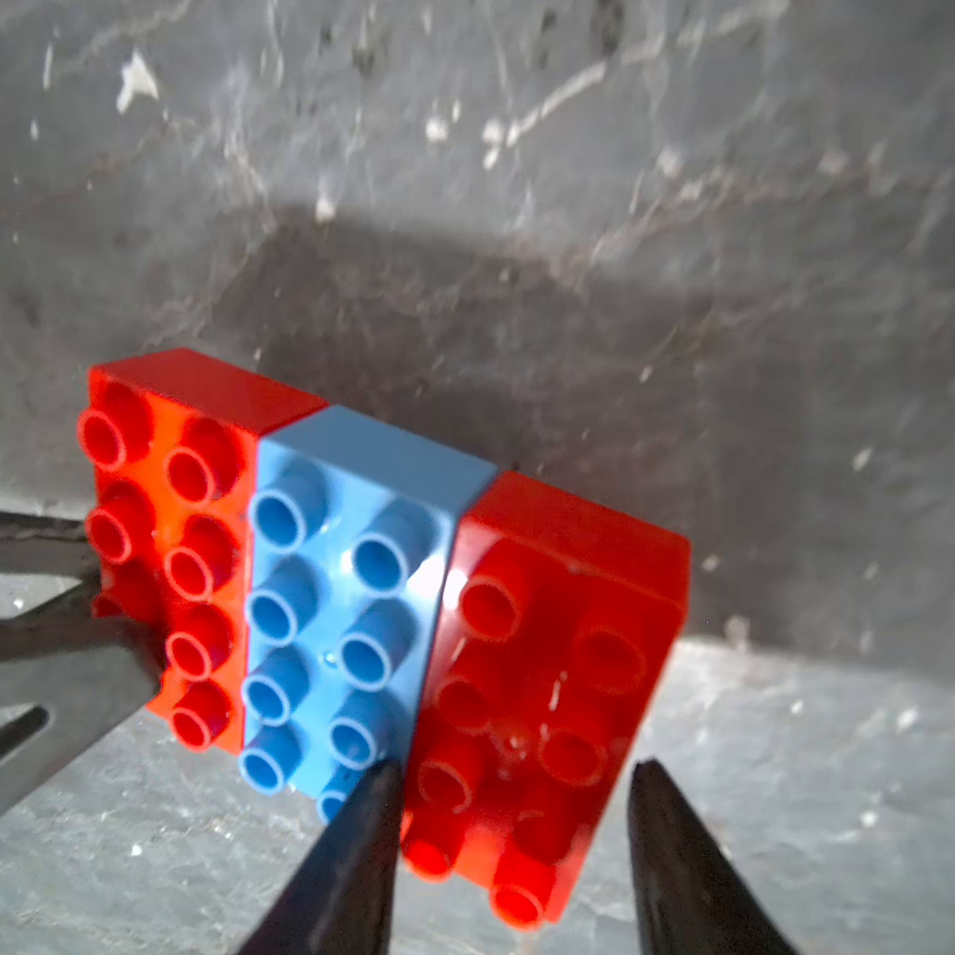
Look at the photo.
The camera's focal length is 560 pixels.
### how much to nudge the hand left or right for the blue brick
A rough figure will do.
Just about 3 cm to the left.

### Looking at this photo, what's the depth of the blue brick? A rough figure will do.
Approximately 9 cm.

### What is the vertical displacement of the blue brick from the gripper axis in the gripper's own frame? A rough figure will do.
It's 3 cm up.

